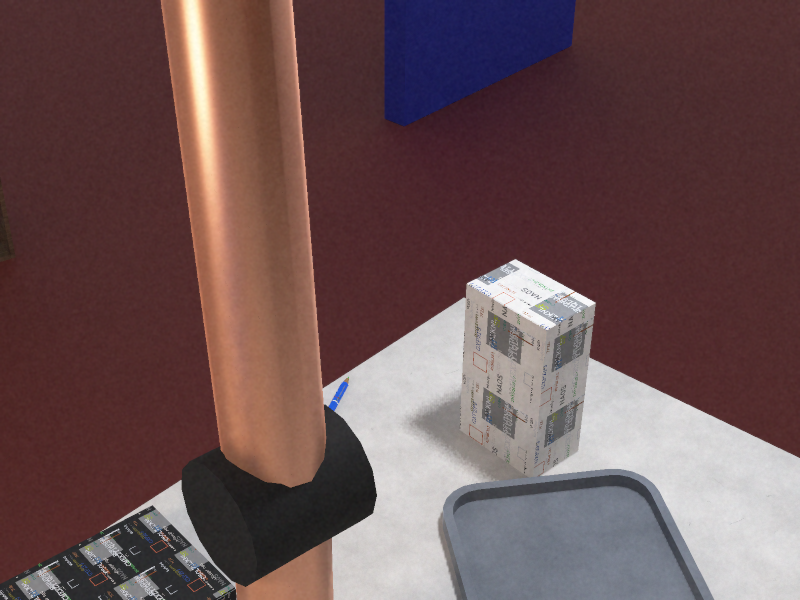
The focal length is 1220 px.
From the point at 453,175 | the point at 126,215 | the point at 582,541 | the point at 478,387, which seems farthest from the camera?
the point at 453,175

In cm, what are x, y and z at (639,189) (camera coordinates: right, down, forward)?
(60.3, -27.8, 307.0)

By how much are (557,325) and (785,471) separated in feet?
0.87

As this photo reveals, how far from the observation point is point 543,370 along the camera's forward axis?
990 mm

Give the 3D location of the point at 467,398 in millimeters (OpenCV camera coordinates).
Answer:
(60, 87, 1083)

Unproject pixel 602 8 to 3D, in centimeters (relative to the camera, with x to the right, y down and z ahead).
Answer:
(68.8, -99.1, 414.8)

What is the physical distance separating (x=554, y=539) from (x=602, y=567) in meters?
0.05

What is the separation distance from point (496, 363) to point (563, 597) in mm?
203

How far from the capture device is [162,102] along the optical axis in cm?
347.6

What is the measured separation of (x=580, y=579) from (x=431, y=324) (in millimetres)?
370

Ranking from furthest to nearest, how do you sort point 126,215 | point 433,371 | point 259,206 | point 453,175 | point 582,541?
point 453,175 → point 126,215 → point 433,371 → point 582,541 → point 259,206

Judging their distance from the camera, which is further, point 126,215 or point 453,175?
point 453,175

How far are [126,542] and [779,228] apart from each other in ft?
7.52

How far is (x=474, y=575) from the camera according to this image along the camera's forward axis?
95.9cm

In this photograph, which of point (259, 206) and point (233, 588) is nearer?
point (259, 206)

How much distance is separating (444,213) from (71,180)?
0.95 metres

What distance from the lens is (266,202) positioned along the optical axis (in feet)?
2.04

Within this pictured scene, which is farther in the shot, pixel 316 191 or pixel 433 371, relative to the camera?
pixel 316 191

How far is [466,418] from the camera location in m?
1.10

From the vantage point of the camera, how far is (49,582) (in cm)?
91.1

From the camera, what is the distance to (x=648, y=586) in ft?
3.12

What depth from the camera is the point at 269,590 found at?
75.7 cm

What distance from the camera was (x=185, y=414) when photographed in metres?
2.31
